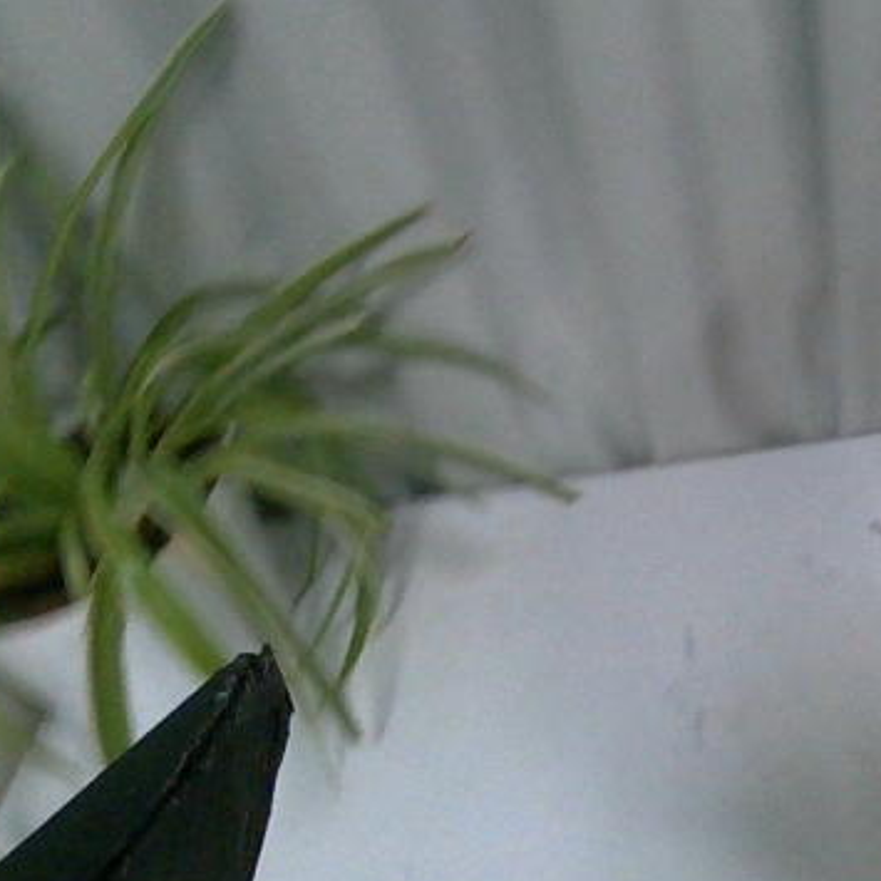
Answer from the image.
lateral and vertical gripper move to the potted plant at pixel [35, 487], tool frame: 25.6 cm left; 18.6 cm down
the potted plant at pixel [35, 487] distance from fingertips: 44.3 cm
